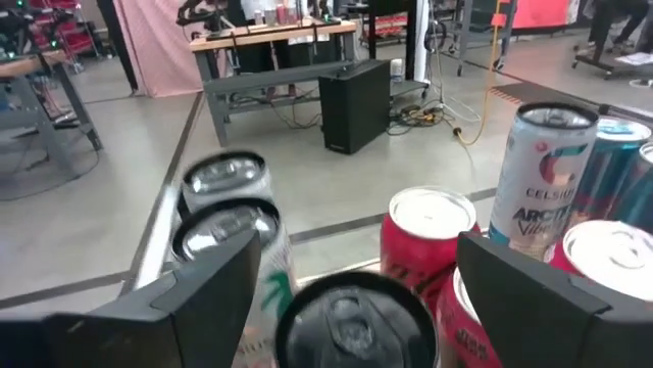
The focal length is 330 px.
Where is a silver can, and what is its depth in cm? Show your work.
Position in the image: (230, 175)
Opposite edges: (182, 185), (270, 173)
Span in the image = √((270 - 182)² + (185 - 173)²) = 89 px
Real span ≈ 5.3 cm
Distance = focal length × real span / span in the image = 330 × 5.3 / 89 = 19.7 cm
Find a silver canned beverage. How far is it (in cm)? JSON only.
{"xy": [552, 137], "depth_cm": 23.1}
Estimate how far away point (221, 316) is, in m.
0.08
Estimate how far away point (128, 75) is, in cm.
399.7
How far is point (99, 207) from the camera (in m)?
2.12
